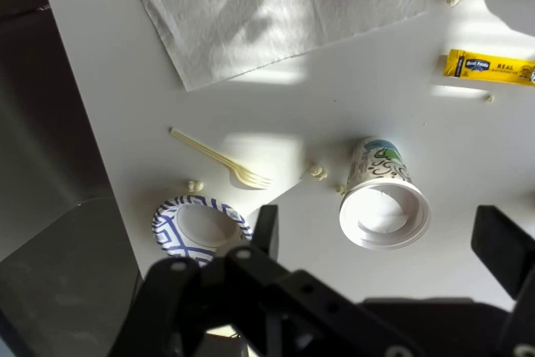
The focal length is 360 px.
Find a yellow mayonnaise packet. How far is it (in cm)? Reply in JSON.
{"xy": [497, 68], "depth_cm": 38.8}
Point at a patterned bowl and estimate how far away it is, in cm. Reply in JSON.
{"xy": [172, 233], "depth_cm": 56.8}
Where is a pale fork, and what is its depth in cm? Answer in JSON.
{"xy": [246, 175], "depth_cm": 49.9}
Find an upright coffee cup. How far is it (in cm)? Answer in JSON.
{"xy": [381, 161], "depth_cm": 39.7}
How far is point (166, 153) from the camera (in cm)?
50.3
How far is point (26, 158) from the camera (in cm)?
84.6
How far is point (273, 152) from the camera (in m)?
0.49
